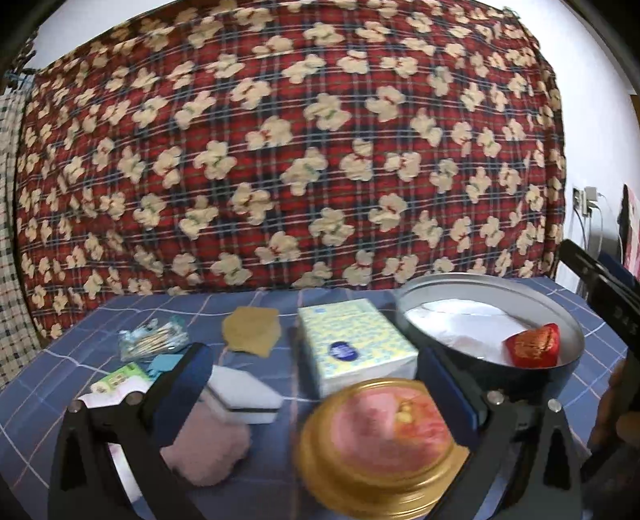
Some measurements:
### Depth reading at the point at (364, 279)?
48.9 centimetres

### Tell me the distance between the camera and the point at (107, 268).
44.0 centimetres

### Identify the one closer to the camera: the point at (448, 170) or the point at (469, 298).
The point at (469, 298)

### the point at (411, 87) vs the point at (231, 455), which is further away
The point at (411, 87)

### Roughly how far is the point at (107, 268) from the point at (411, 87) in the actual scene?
77.6 centimetres

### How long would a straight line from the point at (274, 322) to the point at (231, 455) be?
17.8 centimetres

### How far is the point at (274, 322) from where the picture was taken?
29.5 centimetres

